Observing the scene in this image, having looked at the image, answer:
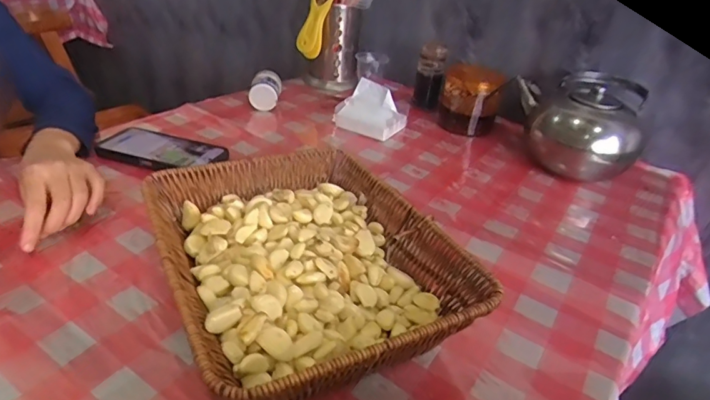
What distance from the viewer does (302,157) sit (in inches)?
21.86

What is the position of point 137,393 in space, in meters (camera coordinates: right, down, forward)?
(-0.163, 0.145, 0.354)

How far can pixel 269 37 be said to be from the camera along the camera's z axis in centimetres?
119.9

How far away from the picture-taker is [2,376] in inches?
13.89

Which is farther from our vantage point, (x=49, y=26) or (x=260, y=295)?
(x=49, y=26)

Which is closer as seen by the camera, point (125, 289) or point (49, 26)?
point (125, 289)

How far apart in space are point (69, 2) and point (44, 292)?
1.59 metres

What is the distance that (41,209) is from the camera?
0.47m

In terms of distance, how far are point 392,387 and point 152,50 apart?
4.870 feet

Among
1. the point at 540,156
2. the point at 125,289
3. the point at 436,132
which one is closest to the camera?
the point at 125,289

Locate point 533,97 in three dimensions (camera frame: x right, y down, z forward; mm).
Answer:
(285, -163, 756)

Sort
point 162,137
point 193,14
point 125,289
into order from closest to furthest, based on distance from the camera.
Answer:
point 125,289 → point 162,137 → point 193,14

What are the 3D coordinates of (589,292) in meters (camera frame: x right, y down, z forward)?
(0.251, 0.099, 0.505)

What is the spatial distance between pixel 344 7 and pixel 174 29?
80.4 centimetres

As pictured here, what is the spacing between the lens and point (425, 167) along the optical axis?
718mm

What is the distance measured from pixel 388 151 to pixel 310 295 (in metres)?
0.40

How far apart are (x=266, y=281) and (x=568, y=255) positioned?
14.25 inches

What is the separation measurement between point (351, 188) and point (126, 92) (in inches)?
57.76

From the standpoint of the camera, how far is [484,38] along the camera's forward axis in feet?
2.91

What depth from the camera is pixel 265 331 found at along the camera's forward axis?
350mm

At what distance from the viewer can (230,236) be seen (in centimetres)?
45.4

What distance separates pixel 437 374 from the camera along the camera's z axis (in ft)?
1.29
